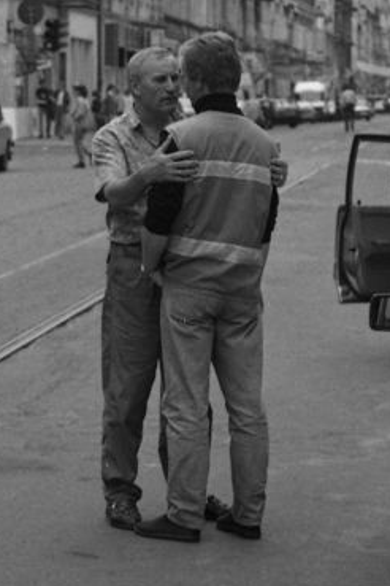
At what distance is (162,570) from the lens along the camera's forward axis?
6479mm

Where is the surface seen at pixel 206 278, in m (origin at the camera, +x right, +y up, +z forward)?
(0.04, 0.05, 6.84)

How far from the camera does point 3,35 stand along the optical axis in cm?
5303

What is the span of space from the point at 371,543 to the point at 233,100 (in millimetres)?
1675

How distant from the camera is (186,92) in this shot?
707 cm

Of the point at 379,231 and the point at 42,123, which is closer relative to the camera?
the point at 379,231

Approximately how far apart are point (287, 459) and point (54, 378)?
2552mm

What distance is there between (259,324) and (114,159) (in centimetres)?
84

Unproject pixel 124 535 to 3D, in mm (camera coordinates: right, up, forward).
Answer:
(-259, -889, 7002)

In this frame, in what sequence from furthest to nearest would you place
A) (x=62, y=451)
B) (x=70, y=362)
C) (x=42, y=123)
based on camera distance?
(x=42, y=123), (x=70, y=362), (x=62, y=451)

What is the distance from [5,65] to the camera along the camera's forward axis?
2093 inches

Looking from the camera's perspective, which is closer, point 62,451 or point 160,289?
point 160,289

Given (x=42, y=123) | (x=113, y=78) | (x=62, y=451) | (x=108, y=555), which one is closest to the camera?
(x=108, y=555)

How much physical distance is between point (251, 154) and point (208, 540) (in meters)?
1.42

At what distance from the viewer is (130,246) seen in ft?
23.5

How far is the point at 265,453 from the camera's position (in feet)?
22.9

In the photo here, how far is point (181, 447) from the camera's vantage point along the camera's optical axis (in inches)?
271

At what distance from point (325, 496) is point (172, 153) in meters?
1.75

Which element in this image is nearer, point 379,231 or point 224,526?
point 224,526

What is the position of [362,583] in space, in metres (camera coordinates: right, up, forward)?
(0.55, -0.96, 6.31)

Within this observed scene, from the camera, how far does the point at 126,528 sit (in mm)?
7091

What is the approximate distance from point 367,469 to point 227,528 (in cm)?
135

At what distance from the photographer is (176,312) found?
22.5 feet
